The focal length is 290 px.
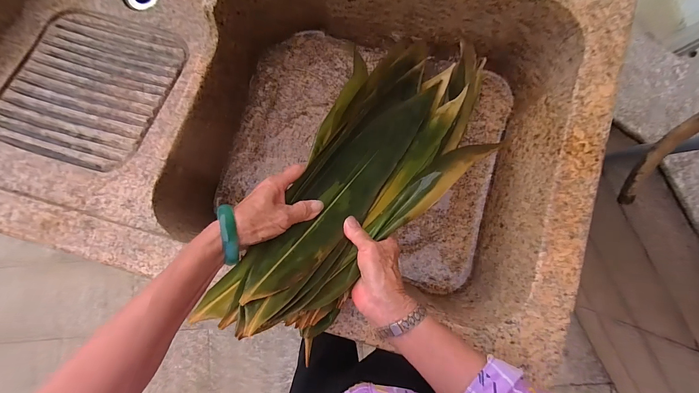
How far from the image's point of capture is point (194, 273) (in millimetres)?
274

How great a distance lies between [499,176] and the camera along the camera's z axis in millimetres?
532

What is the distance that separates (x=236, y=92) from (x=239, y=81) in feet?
0.071

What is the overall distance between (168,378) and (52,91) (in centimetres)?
107.7

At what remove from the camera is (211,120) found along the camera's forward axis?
49.9 centimetres

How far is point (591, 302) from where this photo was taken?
3.117ft

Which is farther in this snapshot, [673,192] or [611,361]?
[611,361]

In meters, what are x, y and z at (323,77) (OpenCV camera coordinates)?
(-0.052, -0.245, 0.604)

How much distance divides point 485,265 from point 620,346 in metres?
0.837

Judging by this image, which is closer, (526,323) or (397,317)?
(397,317)

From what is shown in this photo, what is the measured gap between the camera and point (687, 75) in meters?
0.573

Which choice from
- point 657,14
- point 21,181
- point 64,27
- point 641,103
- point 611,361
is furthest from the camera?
point 611,361

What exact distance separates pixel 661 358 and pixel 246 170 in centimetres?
117.7

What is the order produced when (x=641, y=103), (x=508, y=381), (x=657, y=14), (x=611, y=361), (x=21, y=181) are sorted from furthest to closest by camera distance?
(x=611, y=361), (x=657, y=14), (x=641, y=103), (x=21, y=181), (x=508, y=381)

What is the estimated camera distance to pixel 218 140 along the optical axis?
535mm

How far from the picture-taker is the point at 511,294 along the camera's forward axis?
15.79 inches

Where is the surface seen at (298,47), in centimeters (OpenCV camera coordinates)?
(-10.5, -30.7, 60.5)

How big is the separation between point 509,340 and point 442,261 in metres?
0.203

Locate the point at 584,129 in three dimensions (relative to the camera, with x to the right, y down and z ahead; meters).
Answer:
(0.300, -0.086, 0.376)

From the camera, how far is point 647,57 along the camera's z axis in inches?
22.86

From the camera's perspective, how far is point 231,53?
0.510m

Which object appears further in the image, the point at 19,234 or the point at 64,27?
the point at 64,27

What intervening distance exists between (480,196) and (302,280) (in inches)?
16.00
